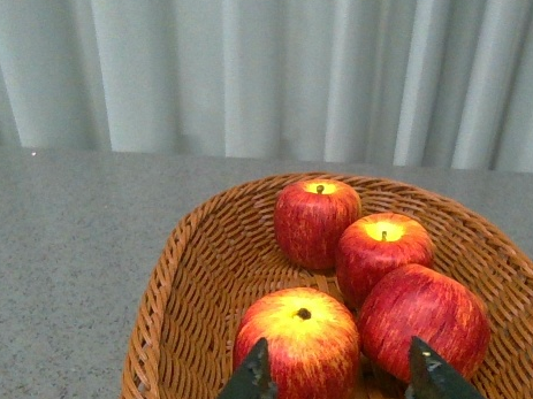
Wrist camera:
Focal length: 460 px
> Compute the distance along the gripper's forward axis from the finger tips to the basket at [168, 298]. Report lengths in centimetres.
about 13.0 cm
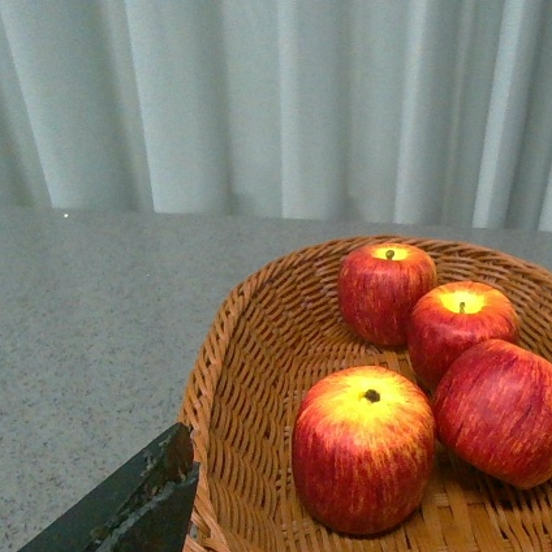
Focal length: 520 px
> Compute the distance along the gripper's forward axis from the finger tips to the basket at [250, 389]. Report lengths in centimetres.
about 15.7 cm
